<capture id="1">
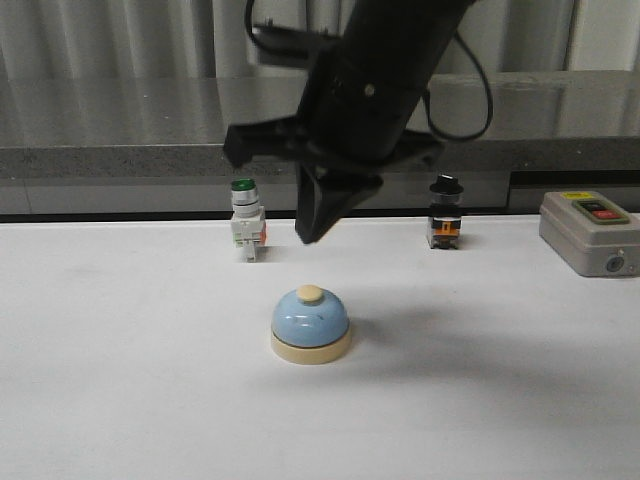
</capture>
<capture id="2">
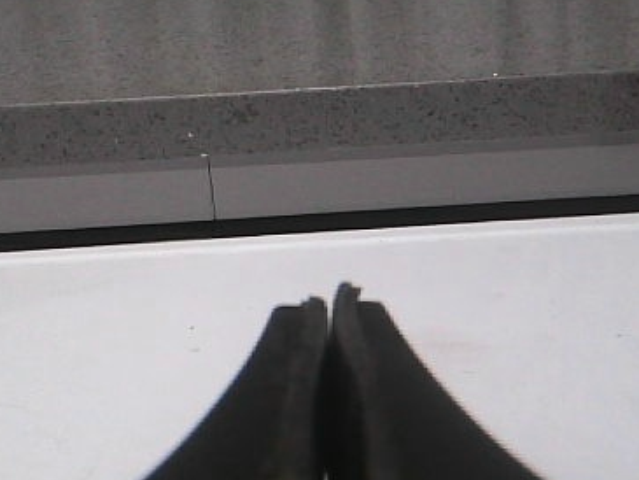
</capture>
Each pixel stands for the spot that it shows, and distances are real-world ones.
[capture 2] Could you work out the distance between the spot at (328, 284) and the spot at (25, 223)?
Approx. 8.0 inches.
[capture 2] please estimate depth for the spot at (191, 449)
Approx. 3.3 inches.
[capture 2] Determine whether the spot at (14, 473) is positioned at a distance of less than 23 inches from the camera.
Yes.
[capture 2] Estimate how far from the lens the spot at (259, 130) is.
Approx. 20.0 inches.
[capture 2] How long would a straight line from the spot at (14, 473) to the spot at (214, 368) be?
Approx. 4.0 inches.
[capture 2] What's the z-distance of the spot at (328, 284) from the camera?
Approx. 19.4 inches.
